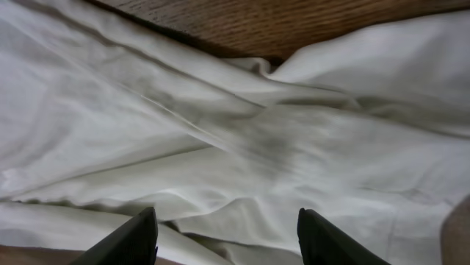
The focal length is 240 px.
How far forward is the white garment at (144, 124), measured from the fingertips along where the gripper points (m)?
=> 0.072 m
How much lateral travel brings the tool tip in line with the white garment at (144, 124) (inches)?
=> left: 2.3 in
